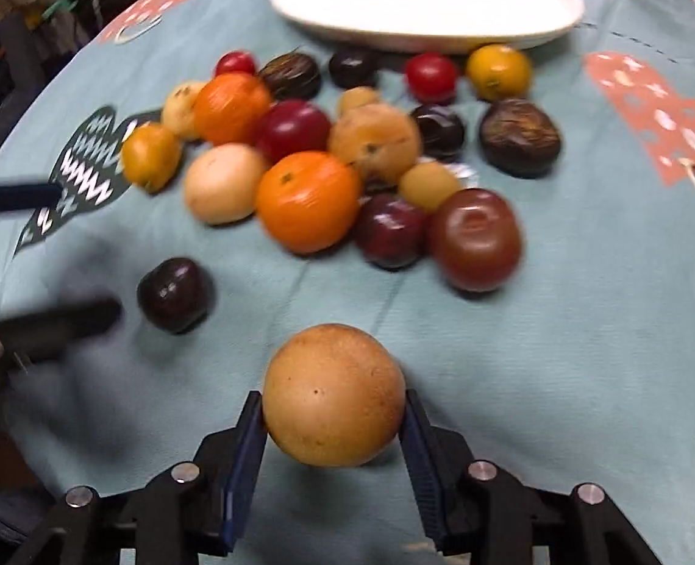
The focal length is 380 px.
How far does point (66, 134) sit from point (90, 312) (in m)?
0.29

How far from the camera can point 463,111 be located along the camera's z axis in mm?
191

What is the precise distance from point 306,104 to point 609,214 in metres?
0.16

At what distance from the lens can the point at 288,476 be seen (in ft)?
0.43

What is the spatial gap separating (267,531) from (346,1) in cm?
36.7

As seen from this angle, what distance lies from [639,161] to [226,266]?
242mm

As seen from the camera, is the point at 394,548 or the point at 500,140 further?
the point at 500,140

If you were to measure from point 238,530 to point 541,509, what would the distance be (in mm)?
65

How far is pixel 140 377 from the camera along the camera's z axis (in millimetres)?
154

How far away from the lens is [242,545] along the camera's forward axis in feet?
0.39

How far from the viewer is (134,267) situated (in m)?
0.18

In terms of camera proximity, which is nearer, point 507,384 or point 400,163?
point 507,384

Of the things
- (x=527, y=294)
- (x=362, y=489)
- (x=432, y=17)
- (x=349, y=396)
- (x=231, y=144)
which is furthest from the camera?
(x=432, y=17)

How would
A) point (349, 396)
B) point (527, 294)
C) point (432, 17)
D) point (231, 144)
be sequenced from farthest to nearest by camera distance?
point (432, 17), point (231, 144), point (527, 294), point (349, 396)

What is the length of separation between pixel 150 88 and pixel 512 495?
1.134ft

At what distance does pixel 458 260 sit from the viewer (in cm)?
13.2

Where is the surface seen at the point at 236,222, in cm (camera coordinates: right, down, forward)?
(-5.5, -3.0, 18.1)

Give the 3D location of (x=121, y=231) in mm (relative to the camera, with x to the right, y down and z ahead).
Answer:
(-134, -32, 192)

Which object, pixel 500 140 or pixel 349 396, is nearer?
pixel 349 396

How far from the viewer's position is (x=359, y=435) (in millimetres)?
95

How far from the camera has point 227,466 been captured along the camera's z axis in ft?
0.24

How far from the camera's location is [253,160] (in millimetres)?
170

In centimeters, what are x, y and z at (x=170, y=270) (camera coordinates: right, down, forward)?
(-7.8, -0.6, 15.4)
